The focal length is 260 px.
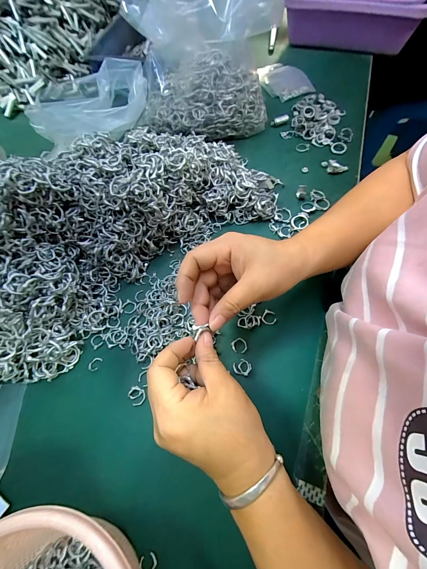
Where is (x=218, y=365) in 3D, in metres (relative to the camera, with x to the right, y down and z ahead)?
(0.004, 0.065, 0.207)

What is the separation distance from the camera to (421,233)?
0.640 feet

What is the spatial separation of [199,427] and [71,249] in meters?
0.277

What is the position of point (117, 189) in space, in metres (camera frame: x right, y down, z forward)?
(-0.111, -0.110, 0.299)

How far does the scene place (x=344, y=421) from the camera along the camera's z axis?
17.2 centimetres

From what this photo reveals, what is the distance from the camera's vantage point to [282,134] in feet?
1.531

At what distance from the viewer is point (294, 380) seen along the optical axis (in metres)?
0.281

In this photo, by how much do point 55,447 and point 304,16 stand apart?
0.838 meters

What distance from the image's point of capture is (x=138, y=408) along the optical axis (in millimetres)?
277

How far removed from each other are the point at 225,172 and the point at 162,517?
401 millimetres

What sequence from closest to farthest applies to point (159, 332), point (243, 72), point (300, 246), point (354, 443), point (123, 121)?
point (354, 443), point (300, 246), point (159, 332), point (123, 121), point (243, 72)

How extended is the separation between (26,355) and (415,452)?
0.340 meters

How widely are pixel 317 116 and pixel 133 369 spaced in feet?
1.716

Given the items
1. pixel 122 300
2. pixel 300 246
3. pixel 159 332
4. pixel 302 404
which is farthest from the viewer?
pixel 122 300

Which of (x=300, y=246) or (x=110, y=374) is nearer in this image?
(x=300, y=246)

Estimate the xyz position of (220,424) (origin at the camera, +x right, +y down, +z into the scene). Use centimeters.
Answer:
(0.5, 9.3, 17.3)

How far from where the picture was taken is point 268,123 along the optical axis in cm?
47.8

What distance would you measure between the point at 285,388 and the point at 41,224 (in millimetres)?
333

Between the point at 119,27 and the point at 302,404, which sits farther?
the point at 119,27

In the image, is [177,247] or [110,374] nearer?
[110,374]

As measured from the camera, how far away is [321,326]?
30.6 centimetres

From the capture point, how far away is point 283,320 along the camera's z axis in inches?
12.25

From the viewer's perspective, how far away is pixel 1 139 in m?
0.545
